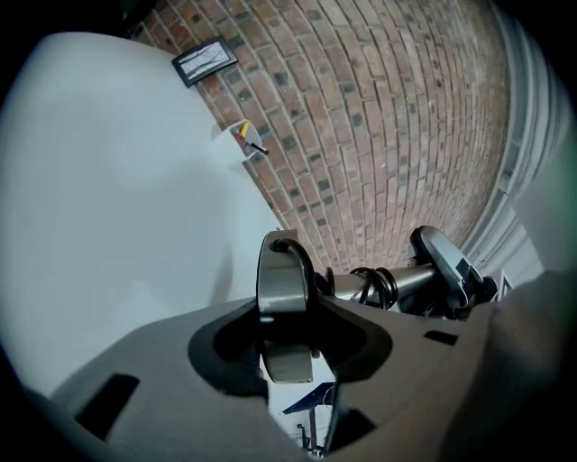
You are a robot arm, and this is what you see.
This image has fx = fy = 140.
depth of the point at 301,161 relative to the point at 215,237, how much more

About 0.209 m.

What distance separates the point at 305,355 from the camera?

About 0.073 m.

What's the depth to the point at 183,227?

About 0.171 m.

